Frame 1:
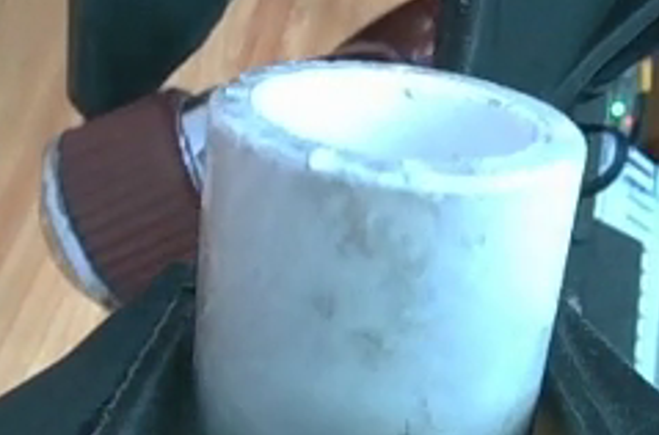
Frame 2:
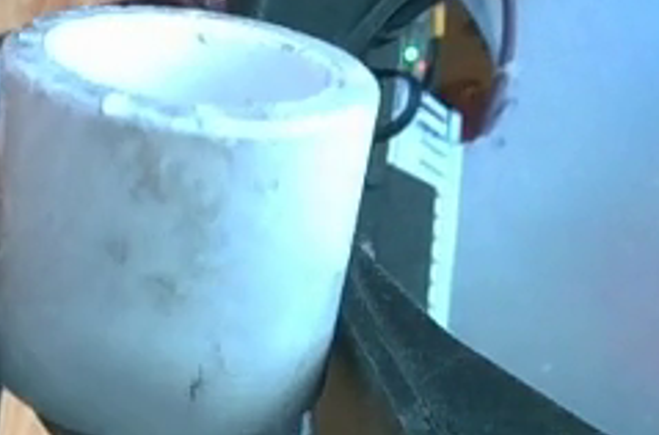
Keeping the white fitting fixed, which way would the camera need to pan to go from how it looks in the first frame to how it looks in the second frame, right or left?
Right
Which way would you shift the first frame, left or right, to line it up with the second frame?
Left
